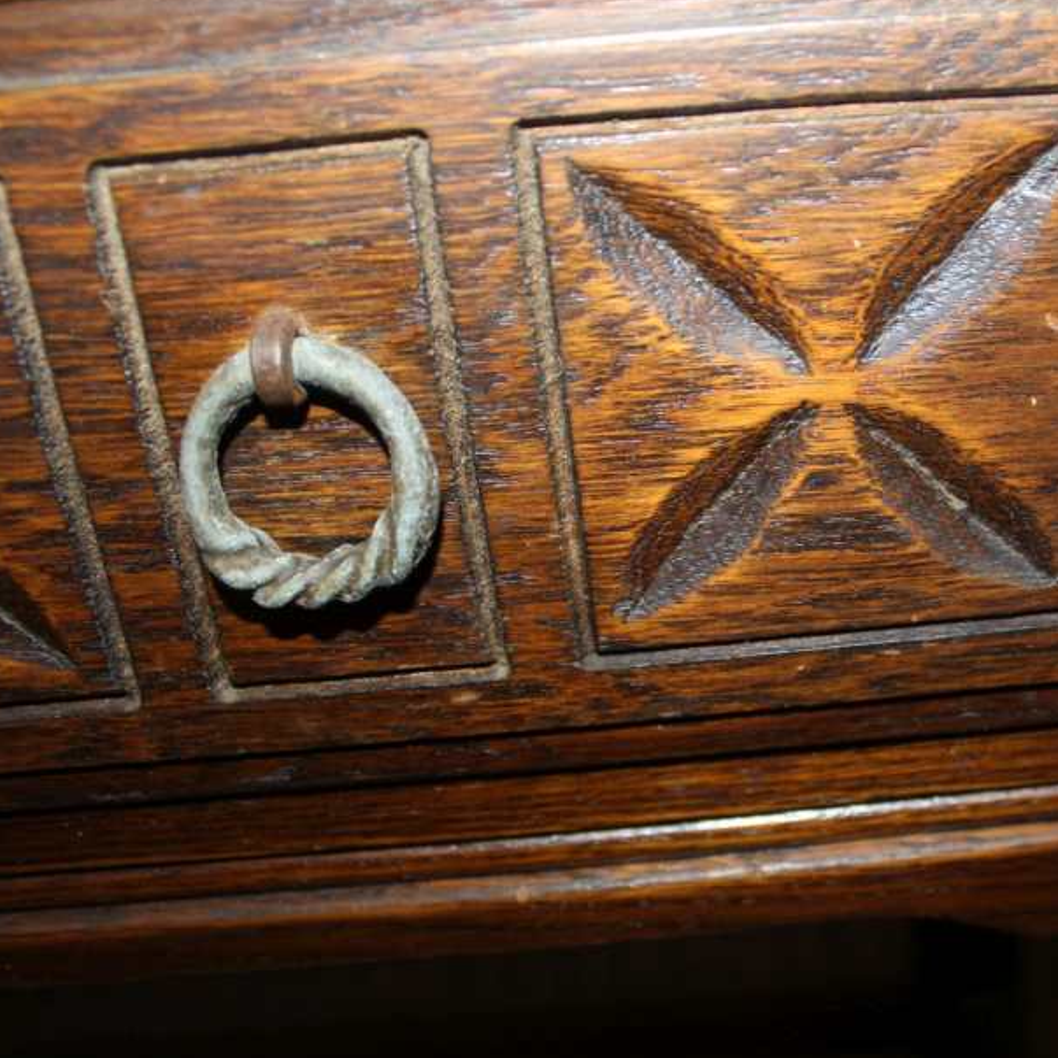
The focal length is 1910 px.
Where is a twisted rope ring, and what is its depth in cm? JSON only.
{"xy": [255, 544], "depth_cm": 31.1}
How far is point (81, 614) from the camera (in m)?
0.326
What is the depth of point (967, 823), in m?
0.361
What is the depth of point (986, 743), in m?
0.356
